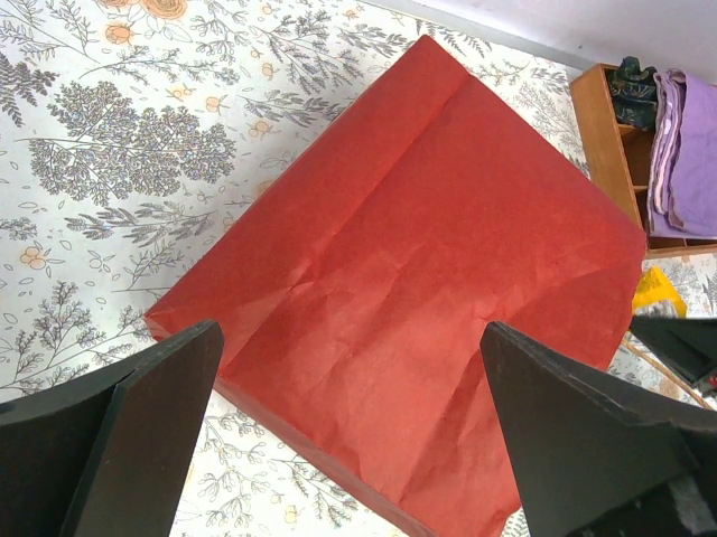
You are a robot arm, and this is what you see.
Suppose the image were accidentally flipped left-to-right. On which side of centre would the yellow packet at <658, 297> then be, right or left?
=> left
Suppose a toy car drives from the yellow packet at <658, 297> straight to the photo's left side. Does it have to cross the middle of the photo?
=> yes
